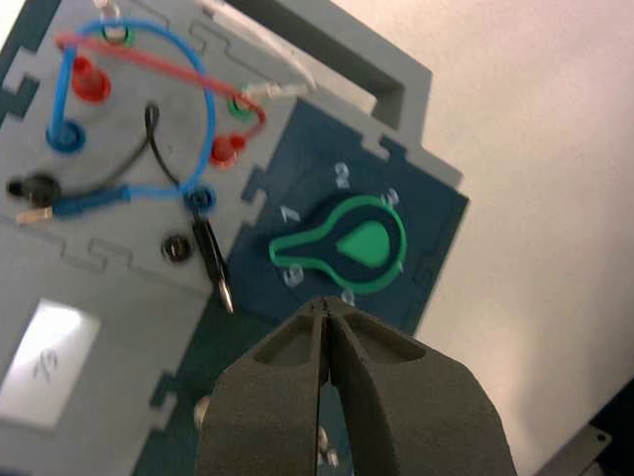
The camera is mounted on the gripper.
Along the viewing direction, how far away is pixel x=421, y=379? about 84 millimetres
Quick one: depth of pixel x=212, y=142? about 181 millimetres
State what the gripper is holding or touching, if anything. Nothing that can be seen
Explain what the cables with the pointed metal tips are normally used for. They look like test probes, which are normally touched to electrical contacts to take measurements.
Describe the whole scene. A gray task board with dark puzzle-like panels sits on a pale surface, seen at an angle from above. It has red, blue, black and green sockets with colored cables and probes on one side, and a green dial-like piece surrounded by numbers on a dark blue panel. Dark gripper fingers reach in from the bottom edge of the photo.
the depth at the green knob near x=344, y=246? about 189 millimetres
